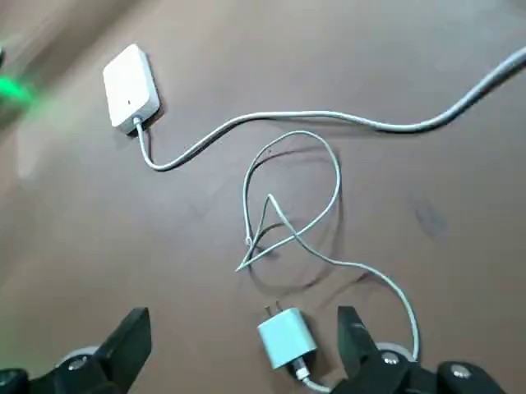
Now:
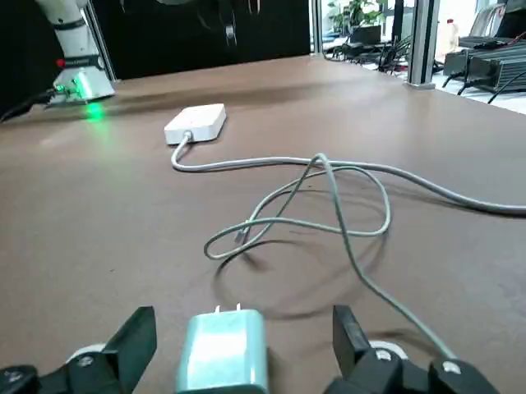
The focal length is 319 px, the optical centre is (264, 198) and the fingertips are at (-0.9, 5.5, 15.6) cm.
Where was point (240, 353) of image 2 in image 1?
[295, 337]
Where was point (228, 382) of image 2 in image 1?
[297, 355]
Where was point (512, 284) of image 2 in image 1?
[425, 213]
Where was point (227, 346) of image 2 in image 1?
[287, 336]
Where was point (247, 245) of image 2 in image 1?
[256, 238]
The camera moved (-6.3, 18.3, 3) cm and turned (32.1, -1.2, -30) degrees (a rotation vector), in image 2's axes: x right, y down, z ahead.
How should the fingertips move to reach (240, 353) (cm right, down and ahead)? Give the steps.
Match in image 1: (295, 337)
Lens distortion: small
With the camera's turn undone = (295, 337) rotated by (-32.1, 1.2, 30) degrees = (137, 649)
Parallax in y = 649 - 353 = 296 px
Pixels from centre = 649 - 198 = 451 px
Depth = (focal length * move down - pixels from centre * move ahead) / parallax = (319 * 18.3 - 451 * 3) / 296 = (5837.7 - 1353) / 296 = 4484.7 / 296 = 15.2 cm
Right of the camera = (x - centre x) * depth / focal length = (240 - 264) * 15.2 / 319 = -1.1 cm
Down from the camera = (y - centre y) * depth / focal length = (353 - 198) * 15.2 / 319 = 7.4 cm
From the fingertips = (right, down, depth) - fingertips = (-1.1, 7.4, 15.2) - (-0.9, 5.5, 15.6) = (-0.2, 1.9, -0.4) cm
Between the fingers? no
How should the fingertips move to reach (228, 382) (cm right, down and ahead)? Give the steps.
Match in image 1: (297, 355)
Lens distortion: small
With the camera's turn undone = (297, 355) rotated by (-32.1, 1.2, 30) degrees = (119, 695)
Parallax in y = 695 - 382 = 313 px
Pixels from centre = 695 - 198 = 497 px
Depth = (focal length * move down - pixels from centre * move ahead) / parallax = (319 * 18.3 - 497 * 3) / 313 = (5837.7 - 1491) / 313 = 4346.7 / 313 = 13.9 cm
Right of the camera = (x - centre x) * depth / focal length = (228 - 264) * 13.9 / 319 = -1.6 cm
Down from the camera = (y - centre y) * depth / focal length = (382 - 198) * 13.9 / 319 = 8.0 cm
From the fingertips = (right, down, depth) - fingertips = (-1.6, 8.0, 13.9) - (-0.9, 5.5, 15.6) = (-0.7, 2.5, -1.7) cm
Between the fingers? no
